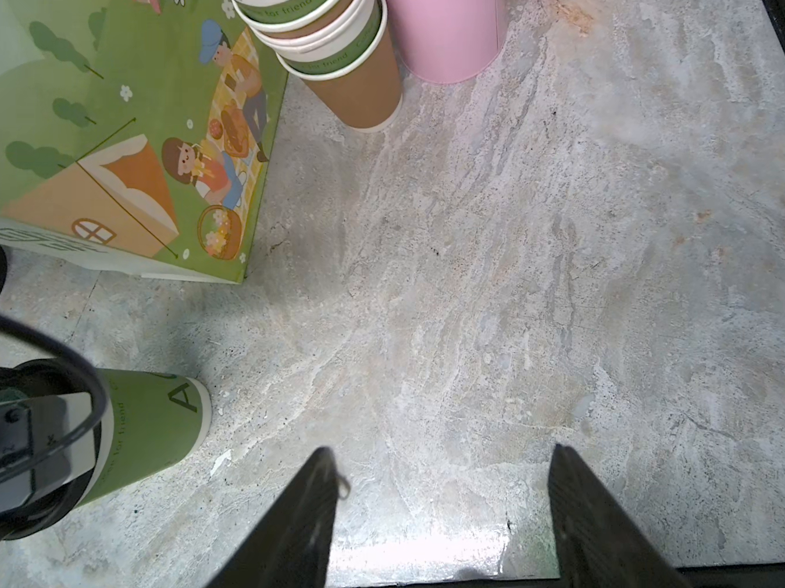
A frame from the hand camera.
If the gripper moves right in the camera's view, relative to the cup @ x=150, y=432 is it heading away from it or toward it?
Away from it.
After a horizontal flip of this photo, the gripper would be on which side of the cup @ x=150, y=432: right or left?
Left.
